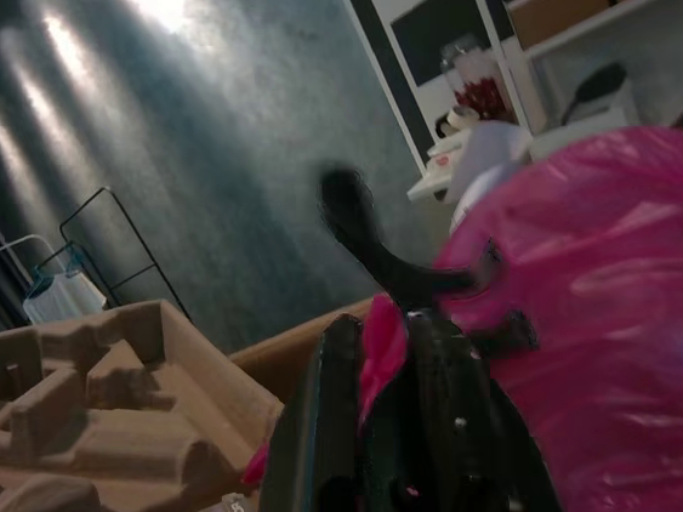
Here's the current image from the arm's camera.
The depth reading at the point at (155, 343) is 40.8 cm.
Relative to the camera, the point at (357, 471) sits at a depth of 6.5 cm.
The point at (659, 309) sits 10.1 cm from the camera.
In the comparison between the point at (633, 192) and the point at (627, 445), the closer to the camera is the point at (627, 445).
